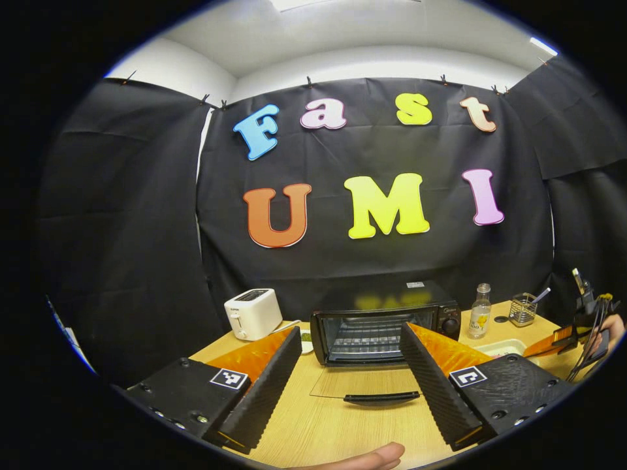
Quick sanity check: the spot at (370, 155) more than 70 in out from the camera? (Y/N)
N.
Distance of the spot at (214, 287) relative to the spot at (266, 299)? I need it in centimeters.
About 39.4 cm.
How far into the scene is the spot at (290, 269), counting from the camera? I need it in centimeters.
About 82.4 cm.
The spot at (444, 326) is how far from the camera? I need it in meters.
About 0.319 m.
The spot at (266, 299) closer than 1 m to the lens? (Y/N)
Y.
